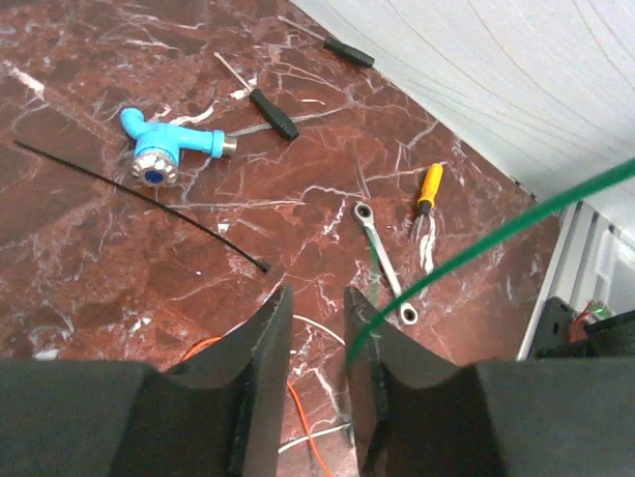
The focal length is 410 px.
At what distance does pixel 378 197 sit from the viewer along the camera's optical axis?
46.2cm

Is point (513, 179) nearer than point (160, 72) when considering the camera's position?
No

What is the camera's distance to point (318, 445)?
314 millimetres

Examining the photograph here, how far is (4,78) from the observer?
1.223 ft

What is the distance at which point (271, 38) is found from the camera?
534 millimetres

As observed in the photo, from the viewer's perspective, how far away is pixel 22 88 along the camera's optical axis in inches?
14.72

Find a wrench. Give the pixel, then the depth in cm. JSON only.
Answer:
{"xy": [383, 261], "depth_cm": 41.5}

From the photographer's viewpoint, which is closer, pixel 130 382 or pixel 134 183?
pixel 130 382

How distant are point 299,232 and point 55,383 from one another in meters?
0.37

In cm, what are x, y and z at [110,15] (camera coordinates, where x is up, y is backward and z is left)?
(25.1, -45.5, 23.3)

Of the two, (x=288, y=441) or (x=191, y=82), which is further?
(x=191, y=82)

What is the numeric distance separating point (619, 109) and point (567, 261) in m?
0.20

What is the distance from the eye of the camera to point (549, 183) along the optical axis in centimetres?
60.6

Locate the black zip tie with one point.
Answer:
[142,196]

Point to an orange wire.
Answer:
[300,411]

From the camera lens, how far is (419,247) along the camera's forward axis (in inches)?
17.63

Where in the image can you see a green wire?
(536, 212)

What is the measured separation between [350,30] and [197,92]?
0.31 metres

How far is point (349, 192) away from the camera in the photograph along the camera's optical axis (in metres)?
0.45

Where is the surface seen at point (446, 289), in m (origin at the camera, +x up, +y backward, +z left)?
(-0.055, -0.432, -0.139)

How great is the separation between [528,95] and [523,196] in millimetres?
137
